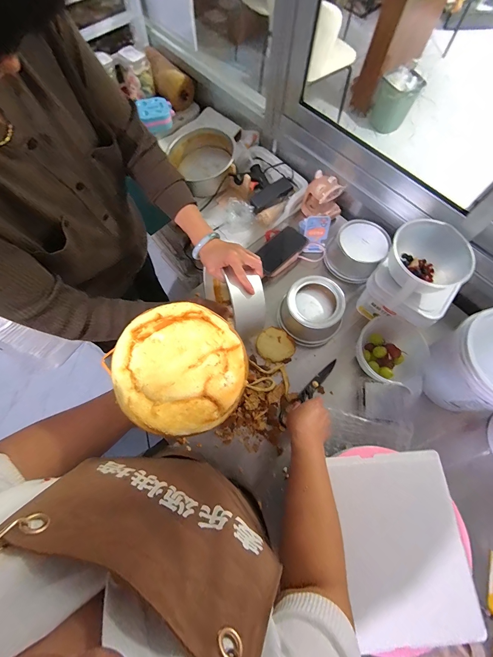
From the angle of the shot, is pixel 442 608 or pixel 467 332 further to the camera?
pixel 467 332

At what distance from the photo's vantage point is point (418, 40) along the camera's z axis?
1802mm

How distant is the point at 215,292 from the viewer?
0.749 m

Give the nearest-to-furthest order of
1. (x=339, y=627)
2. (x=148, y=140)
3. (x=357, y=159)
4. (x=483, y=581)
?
(x=339, y=627) < (x=148, y=140) < (x=483, y=581) < (x=357, y=159)

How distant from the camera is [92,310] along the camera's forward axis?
479 millimetres

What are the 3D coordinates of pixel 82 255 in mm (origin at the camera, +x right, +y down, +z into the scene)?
(-292, -130, 523)

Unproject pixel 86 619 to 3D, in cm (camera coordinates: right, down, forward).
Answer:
(-12.1, 22.0, 22.1)

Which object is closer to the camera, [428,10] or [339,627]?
[339,627]

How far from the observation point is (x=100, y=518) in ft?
0.920

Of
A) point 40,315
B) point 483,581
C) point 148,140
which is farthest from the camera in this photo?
point 483,581

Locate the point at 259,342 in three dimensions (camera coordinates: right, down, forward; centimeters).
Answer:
(3.1, 3.5, 72.4)

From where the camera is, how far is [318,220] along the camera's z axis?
0.780m

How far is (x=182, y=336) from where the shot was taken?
0.433 metres

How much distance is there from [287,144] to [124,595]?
106.9 centimetres

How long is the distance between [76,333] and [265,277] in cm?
47.2

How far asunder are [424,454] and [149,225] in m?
0.858

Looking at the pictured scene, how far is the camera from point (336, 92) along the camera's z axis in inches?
74.02

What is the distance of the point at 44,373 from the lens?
1.365 meters

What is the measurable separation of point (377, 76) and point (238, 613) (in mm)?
2576

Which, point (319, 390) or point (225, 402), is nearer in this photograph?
point (225, 402)

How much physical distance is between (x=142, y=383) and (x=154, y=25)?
1.232 meters

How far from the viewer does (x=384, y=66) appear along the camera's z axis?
1.808 m

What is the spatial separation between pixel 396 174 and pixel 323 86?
1.566m
